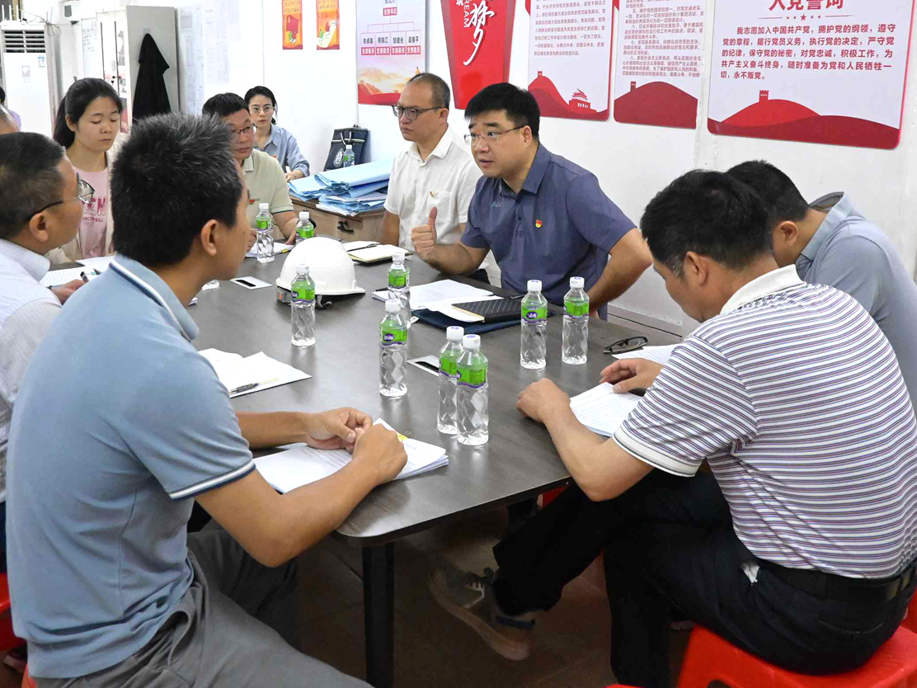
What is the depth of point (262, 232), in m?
3.12
